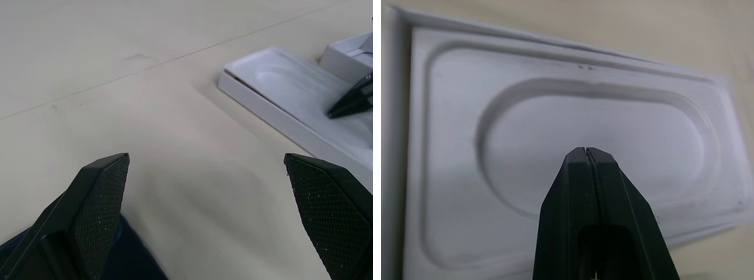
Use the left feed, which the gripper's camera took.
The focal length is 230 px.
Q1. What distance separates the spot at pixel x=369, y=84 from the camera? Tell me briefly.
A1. That's 0.206 meters.

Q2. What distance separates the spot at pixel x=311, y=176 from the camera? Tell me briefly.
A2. That's 0.081 meters.

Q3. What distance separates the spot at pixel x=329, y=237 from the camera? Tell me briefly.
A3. That's 0.071 meters.

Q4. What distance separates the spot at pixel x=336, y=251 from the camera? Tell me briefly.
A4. That's 0.067 meters.

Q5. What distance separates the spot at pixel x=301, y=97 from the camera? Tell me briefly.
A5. That's 0.237 meters.

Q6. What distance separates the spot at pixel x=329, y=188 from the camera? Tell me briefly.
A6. That's 0.071 meters.

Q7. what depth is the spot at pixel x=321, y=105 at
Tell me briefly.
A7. Around 0.230 meters.

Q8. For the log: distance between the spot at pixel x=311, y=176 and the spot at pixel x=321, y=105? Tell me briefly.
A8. Straight line: 0.181 meters.

